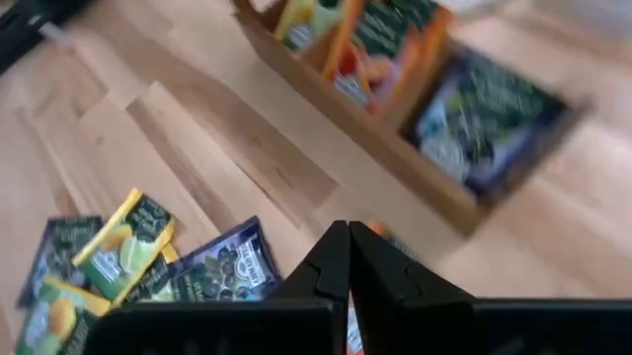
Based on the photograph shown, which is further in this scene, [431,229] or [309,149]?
[309,149]

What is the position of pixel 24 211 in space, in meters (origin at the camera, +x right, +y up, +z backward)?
(-0.290, -0.032, -0.307)

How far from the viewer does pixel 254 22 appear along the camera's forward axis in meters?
0.249

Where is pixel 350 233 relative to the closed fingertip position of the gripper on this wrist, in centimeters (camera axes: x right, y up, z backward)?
(-0.2, 0.3, 1.6)

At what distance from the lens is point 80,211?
11.33 inches

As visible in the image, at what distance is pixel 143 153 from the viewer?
0.294 m

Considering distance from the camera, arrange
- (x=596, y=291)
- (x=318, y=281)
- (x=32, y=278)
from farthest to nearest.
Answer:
(x=32, y=278) → (x=596, y=291) → (x=318, y=281)

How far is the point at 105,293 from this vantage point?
0.239 m

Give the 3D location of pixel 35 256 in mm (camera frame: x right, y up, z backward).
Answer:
(-251, -68, -276)

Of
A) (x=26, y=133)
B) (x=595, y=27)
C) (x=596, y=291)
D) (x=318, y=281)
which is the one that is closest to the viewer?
(x=318, y=281)

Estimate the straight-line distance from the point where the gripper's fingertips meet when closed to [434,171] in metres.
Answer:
0.079

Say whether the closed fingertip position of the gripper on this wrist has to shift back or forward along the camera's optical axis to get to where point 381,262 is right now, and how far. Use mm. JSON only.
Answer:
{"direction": "back", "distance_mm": 37}

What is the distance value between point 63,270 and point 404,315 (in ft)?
1.017

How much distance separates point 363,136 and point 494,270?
11.2 centimetres

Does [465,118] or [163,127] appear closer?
[465,118]

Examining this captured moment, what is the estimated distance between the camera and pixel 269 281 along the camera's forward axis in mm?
214

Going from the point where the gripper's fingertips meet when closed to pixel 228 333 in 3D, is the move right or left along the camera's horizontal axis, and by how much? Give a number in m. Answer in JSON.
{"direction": "left", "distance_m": 0.021}

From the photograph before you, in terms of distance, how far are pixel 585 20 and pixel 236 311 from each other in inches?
11.58

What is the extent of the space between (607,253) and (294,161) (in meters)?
0.201

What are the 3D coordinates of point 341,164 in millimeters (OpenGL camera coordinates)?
(14, 11, -236)

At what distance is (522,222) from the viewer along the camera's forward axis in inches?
7.50

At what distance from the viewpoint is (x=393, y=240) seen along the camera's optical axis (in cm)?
20.6

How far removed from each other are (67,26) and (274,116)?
1.186ft

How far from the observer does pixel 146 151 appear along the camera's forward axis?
0.293 metres

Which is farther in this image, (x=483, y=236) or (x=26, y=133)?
(x=26, y=133)

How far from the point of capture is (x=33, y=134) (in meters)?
0.349

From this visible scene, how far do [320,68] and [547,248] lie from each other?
18.6cm
